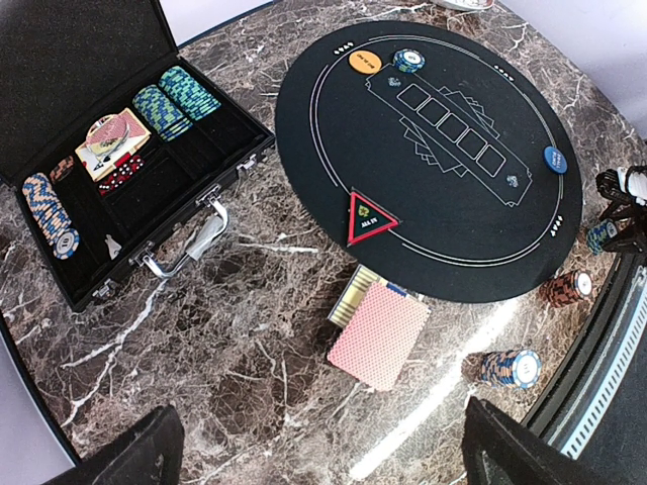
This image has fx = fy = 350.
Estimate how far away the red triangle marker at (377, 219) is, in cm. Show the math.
Actual span ≈ 5.7 cm
Opposite edges: (350, 218), (399, 221)
Apparent span = √((399 − 350)² + (221 − 218)²) = 49 px
Distance = focal length × actual span / apparent span = 350 × 5.7 / 49 = 40.7 cm
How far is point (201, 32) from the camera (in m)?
0.482
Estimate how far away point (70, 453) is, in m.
0.279
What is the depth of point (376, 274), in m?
0.369
